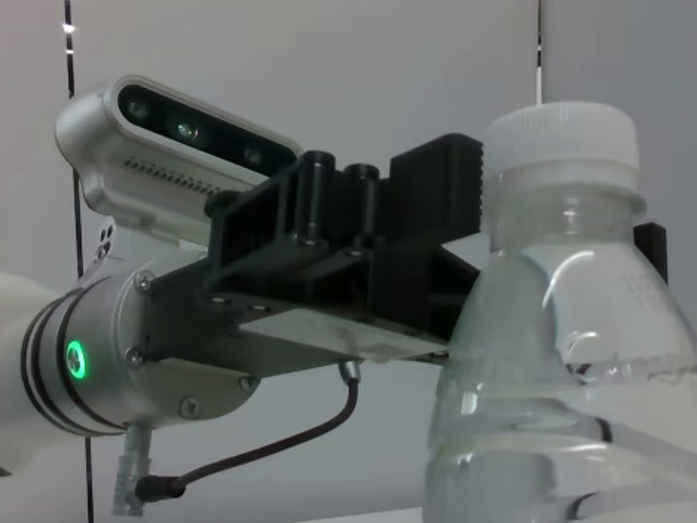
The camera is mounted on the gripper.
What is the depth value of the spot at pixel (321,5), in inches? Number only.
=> 30.0
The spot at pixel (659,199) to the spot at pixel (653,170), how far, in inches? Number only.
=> 0.9
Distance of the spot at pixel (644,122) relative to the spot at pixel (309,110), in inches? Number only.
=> 10.5
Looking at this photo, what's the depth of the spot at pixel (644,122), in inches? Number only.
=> 27.1
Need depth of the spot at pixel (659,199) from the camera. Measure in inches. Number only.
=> 26.6
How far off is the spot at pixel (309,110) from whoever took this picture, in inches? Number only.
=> 30.1
